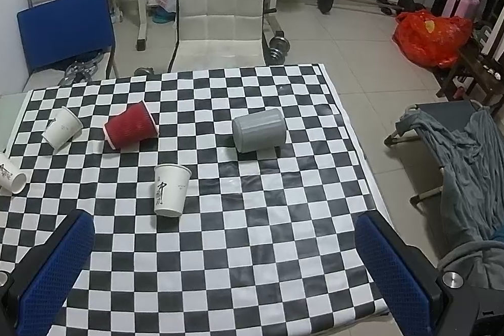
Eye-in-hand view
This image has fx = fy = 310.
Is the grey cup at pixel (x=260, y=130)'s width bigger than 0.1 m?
No.
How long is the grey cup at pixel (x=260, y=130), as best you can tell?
0.12 m.
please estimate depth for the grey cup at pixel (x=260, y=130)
0.66 m.
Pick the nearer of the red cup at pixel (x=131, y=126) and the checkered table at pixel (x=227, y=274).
The checkered table.
